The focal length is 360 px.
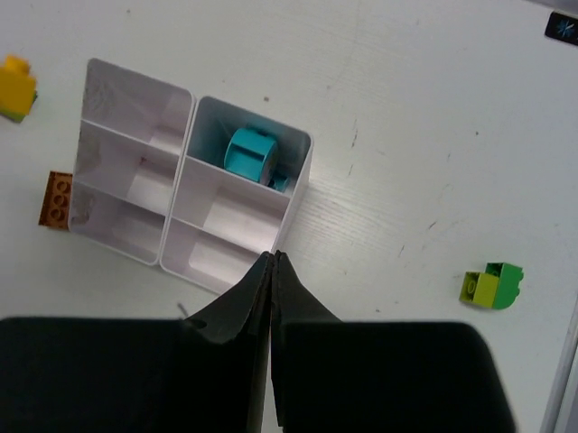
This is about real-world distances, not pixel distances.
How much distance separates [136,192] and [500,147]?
16.20 inches

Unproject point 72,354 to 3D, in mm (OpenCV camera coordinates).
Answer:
(-20, 12, 32)

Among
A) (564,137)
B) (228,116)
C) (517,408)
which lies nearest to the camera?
(228,116)

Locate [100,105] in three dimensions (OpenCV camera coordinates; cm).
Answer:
(-16.6, -10.3, 30.9)

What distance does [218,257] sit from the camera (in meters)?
0.387

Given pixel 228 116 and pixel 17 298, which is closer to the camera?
pixel 228 116

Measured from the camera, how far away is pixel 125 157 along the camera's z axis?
14.61 inches

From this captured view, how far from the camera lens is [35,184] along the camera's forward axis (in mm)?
411

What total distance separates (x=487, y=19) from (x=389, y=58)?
4.85 inches

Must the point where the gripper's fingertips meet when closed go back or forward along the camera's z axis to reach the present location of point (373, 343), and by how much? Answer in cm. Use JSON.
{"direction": "back", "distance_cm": 11.7}

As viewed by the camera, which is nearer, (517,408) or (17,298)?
(517,408)

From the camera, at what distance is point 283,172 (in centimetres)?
37.6

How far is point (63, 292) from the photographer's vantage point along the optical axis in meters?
0.394

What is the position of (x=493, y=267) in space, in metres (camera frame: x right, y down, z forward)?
(0.214, 0.048, 0.367)

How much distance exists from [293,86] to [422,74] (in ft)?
0.485

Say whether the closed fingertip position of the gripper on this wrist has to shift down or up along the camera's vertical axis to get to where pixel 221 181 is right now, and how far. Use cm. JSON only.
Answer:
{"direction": "up", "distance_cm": 5.5}

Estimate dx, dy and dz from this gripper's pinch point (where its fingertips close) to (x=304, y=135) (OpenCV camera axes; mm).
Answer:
(18, -81, 118)

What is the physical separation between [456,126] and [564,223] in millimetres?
154

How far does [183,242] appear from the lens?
0.353 meters

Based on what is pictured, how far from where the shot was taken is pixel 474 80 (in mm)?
400

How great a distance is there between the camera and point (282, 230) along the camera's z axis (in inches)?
11.84

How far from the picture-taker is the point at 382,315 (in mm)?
375

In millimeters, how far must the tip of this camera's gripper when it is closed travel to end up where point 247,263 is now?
240

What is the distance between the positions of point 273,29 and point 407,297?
34.5 centimetres

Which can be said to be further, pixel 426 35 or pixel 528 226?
pixel 426 35

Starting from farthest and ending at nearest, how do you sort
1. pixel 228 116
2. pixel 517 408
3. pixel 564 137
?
pixel 564 137, pixel 517 408, pixel 228 116

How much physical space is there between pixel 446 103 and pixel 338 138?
13.0cm
